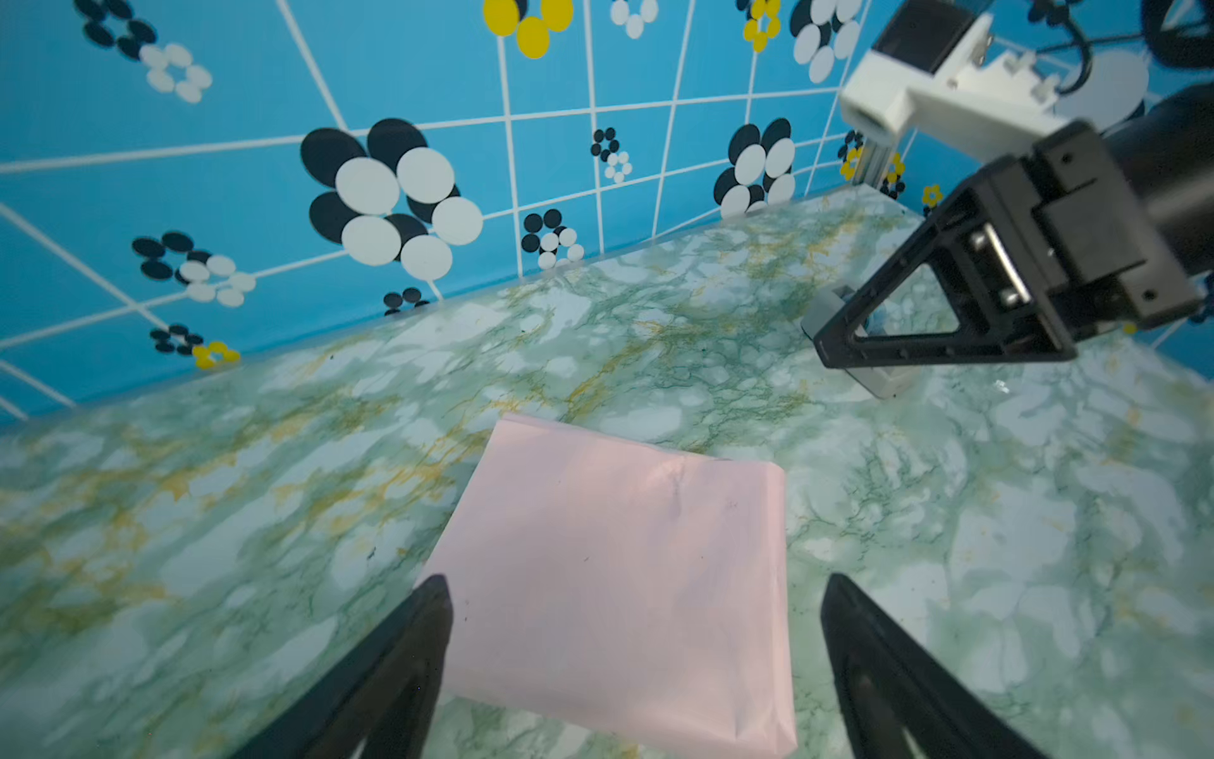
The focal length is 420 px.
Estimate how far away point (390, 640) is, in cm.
7.4
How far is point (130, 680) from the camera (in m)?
0.270
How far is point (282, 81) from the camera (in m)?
0.363
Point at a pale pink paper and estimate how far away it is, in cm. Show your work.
Pixel: (609, 555)
Edges: (432, 553), (786, 621)
Size in the image = √((786 - 432)² + (621 - 553)²) = 360 px
Physical size ≈ 19.8 cm
Depth = focal length · physical size / size in the image = 420 · 19.8 / 360 = 23.1 cm
